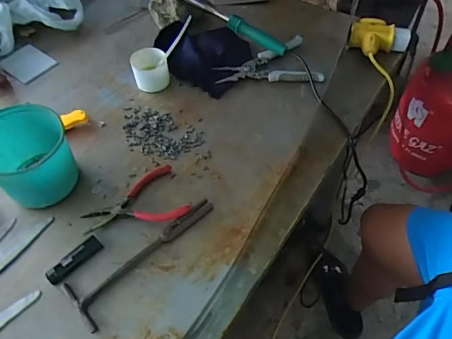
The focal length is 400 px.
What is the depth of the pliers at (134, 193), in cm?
57.6
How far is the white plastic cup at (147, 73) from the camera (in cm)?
72.0
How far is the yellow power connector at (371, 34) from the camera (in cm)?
76.1
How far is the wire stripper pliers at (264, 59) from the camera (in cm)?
74.5
